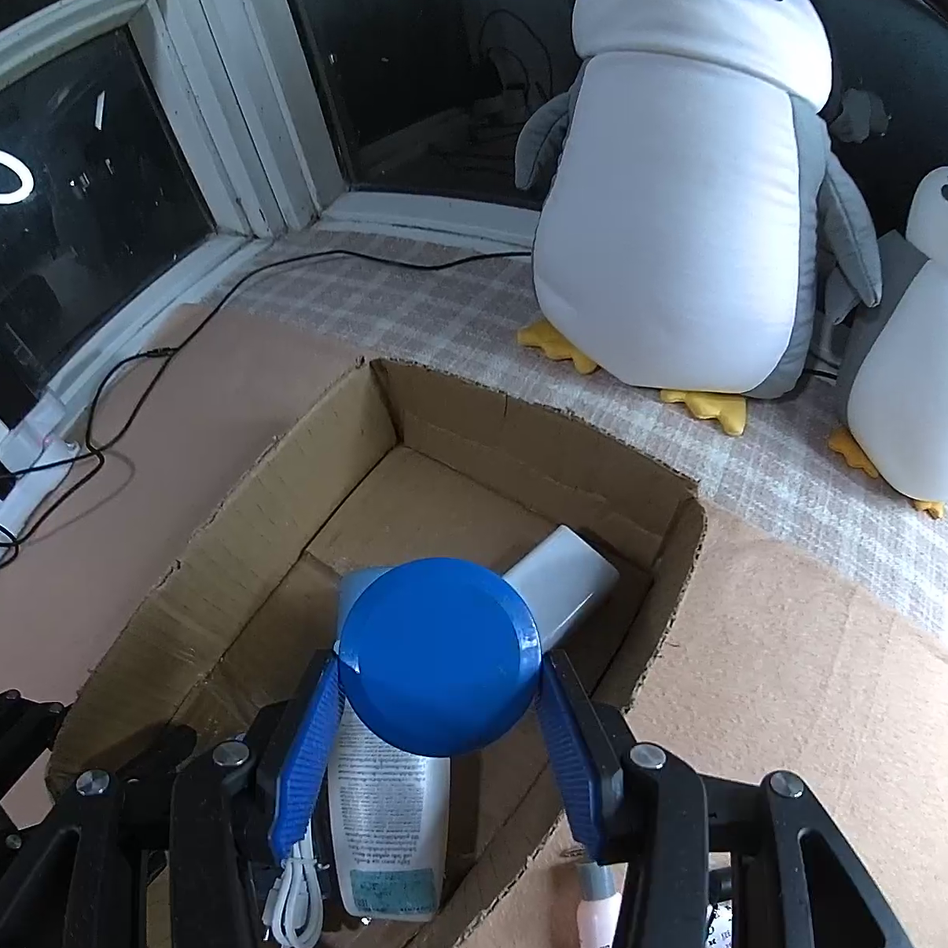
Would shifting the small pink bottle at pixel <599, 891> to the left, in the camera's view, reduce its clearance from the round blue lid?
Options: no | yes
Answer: yes
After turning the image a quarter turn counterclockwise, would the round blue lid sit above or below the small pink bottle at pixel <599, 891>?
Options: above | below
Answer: below
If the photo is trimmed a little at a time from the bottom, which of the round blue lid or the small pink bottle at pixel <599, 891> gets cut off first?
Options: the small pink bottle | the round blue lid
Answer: the small pink bottle
